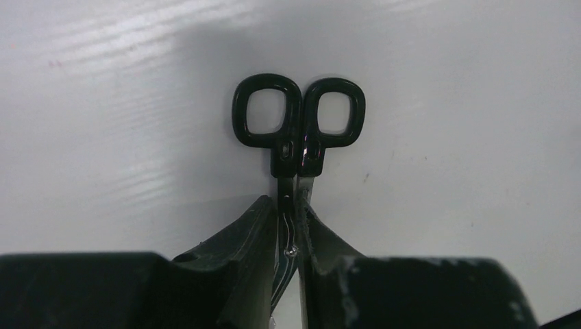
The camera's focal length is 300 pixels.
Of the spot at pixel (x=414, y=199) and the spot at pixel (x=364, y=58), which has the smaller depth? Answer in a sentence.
Looking at the spot at pixel (x=414, y=199) and the spot at pixel (x=364, y=58), what sits nearer the lens is the spot at pixel (x=364, y=58).

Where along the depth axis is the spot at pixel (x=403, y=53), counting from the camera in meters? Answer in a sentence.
The camera sees the spot at pixel (x=403, y=53) at a depth of 0.141 metres.

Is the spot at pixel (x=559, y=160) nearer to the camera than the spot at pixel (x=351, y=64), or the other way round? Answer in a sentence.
Comparing the spot at pixel (x=351, y=64) and the spot at pixel (x=559, y=160), the smaller distance from the camera belongs to the spot at pixel (x=351, y=64).

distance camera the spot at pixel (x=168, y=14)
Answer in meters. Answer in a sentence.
The picture puts the spot at pixel (x=168, y=14) at a depth of 0.113 metres.

